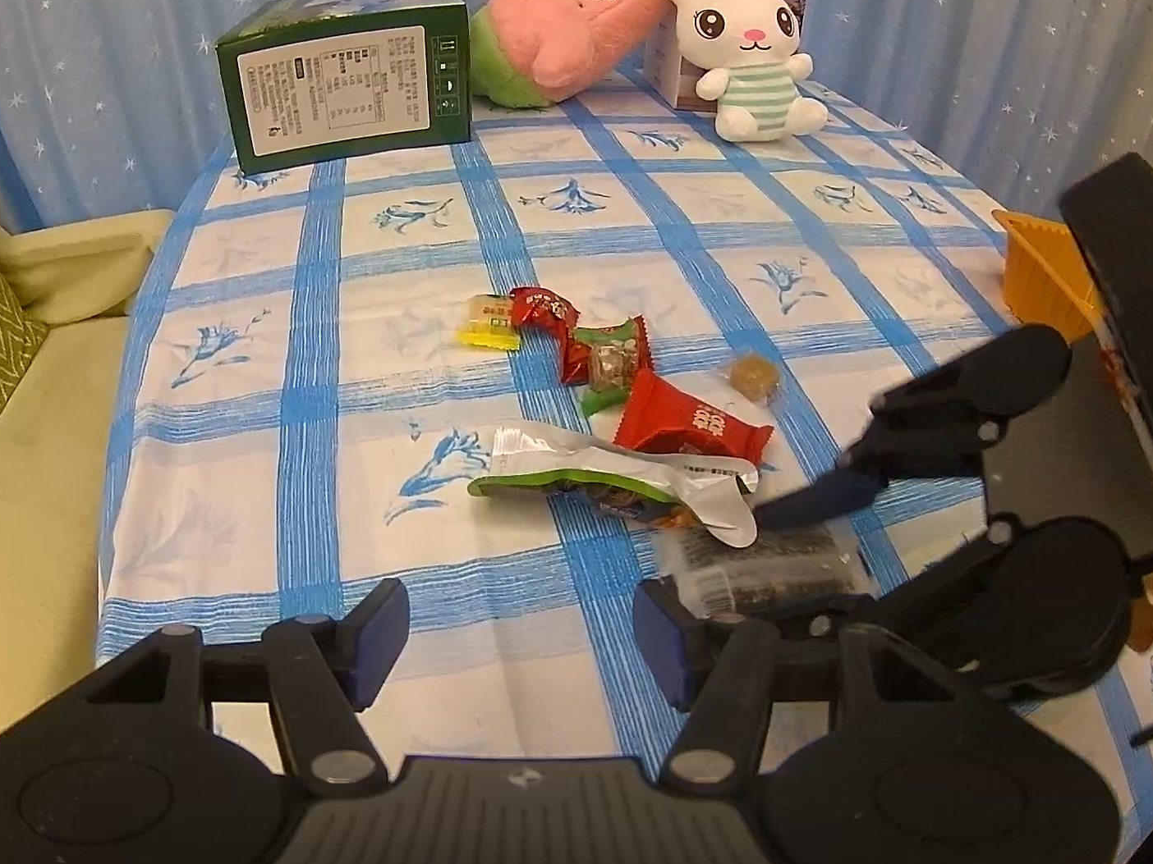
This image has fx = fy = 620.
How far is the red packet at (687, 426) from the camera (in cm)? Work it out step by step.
Real size: about 6.3 cm
Opposite edges: (626, 405), (762, 452)
Size in the image = sqrt((762 - 626)^2 + (452 - 405)^2) = 144 px
Depth = focal length * real size / size in the image = 620 * 6.3 / 144 = 27.1 cm
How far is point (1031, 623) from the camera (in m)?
0.110
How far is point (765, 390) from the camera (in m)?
0.292
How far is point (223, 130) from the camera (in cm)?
80.9
